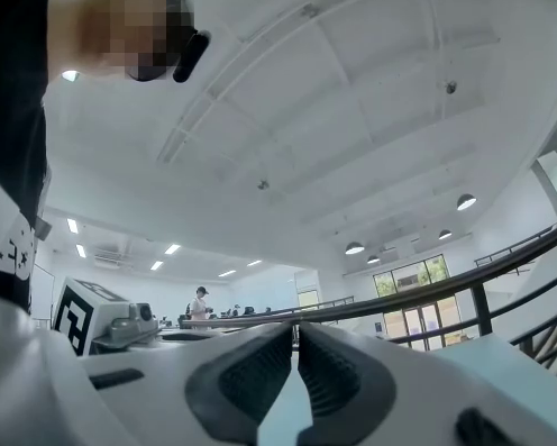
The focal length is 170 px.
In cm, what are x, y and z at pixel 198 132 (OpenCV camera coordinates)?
(-133.3, -151.4, 255.4)

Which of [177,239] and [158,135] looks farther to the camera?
[177,239]

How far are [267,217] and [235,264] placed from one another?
2.966 m

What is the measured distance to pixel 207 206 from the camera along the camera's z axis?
3340mm

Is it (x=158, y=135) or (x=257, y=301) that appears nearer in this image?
(x=158, y=135)

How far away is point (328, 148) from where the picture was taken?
3316mm

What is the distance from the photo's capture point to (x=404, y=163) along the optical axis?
364.0 centimetres

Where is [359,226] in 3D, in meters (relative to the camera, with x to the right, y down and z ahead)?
(2.937, 0.088, 5.713)

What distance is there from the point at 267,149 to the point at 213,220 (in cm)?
176.1

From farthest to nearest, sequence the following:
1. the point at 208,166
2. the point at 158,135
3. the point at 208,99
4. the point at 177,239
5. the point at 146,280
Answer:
1. the point at 146,280
2. the point at 208,166
3. the point at 177,239
4. the point at 158,135
5. the point at 208,99

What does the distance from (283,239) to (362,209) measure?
9.353 ft

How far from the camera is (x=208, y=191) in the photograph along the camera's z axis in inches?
134.54

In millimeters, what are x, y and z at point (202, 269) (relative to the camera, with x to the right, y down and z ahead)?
(-3105, 1822, 6470)

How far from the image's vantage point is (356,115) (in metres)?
2.630

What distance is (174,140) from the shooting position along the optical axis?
7.893 ft

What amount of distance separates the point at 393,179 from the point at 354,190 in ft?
3.873

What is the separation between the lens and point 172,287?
19.468 ft

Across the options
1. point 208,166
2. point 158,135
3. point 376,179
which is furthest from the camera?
point 376,179

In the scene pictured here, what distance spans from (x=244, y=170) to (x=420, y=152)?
167.41 inches

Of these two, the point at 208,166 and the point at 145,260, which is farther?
the point at 145,260

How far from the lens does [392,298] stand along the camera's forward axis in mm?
691

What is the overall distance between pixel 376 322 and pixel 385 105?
28.884ft

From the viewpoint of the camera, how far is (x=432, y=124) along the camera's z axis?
2453mm
